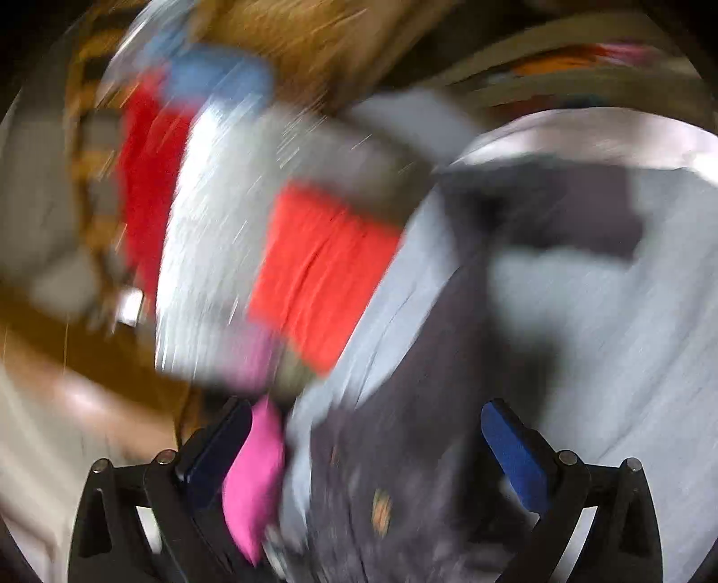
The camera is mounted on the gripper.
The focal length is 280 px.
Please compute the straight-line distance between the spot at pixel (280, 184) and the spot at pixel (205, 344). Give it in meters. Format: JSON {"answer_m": 0.593}
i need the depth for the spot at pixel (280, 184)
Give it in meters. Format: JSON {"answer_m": 0.622}
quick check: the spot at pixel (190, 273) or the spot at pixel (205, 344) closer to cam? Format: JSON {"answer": "spot at pixel (190, 273)"}
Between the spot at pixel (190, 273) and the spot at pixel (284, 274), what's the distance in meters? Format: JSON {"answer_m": 0.319}
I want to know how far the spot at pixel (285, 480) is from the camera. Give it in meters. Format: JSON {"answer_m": 0.522}
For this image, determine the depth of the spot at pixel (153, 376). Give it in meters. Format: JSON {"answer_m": 0.882}
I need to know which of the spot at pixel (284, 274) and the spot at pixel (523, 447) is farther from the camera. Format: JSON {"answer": "spot at pixel (284, 274)"}
